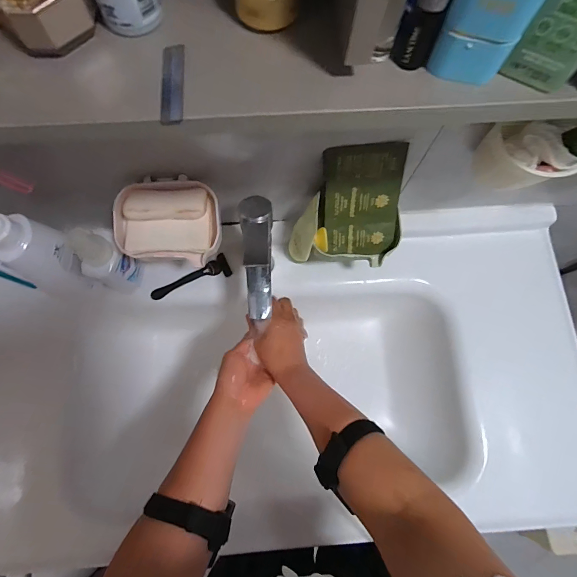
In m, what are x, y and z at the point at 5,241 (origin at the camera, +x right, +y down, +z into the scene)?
(-0.316, -0.050, 0.375)

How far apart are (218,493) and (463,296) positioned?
632mm

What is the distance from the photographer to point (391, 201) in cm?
46.9

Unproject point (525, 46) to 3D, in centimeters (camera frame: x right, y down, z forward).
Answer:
(13.5, -13.7, 20.8)

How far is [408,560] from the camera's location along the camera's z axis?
25.4cm

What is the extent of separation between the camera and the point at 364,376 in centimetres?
66.0

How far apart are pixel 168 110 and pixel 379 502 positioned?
34.6 centimetres

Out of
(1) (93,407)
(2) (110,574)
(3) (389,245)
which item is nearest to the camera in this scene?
(2) (110,574)

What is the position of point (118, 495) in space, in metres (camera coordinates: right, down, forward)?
(-0.291, 0.357, 0.550)

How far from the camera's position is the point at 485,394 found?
2.360ft

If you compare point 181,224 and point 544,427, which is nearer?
point 181,224

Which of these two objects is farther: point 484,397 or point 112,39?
point 484,397

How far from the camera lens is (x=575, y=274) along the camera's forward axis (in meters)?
0.890

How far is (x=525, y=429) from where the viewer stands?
25.00 inches

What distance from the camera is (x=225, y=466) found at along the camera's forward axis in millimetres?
371

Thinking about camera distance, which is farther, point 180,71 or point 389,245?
point 389,245

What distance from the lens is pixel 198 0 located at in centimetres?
23.2

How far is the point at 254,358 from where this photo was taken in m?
0.485

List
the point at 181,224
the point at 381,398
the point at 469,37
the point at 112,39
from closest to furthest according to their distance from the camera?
1. the point at 469,37
2. the point at 112,39
3. the point at 181,224
4. the point at 381,398

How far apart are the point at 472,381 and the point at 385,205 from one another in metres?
0.501

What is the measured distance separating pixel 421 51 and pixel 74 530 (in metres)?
0.730

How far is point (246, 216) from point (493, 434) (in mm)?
669

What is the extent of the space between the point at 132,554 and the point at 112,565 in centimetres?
2.0
